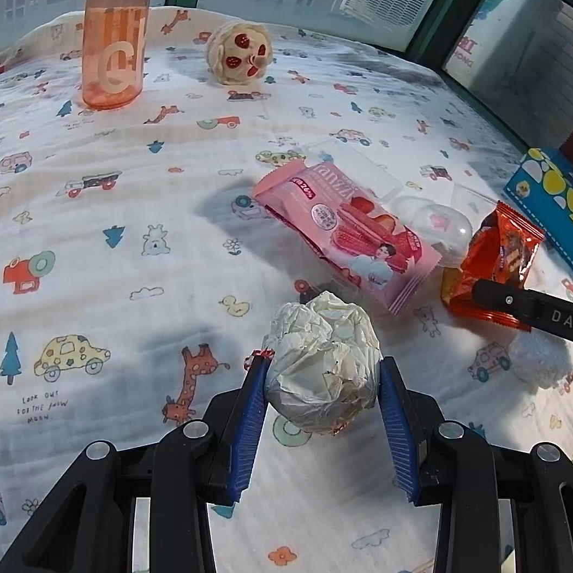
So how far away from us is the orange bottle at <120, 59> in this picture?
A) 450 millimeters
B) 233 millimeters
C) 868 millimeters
B)
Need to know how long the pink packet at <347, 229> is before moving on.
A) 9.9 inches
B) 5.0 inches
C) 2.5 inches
B)
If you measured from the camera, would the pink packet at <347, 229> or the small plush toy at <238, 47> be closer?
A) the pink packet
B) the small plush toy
A)
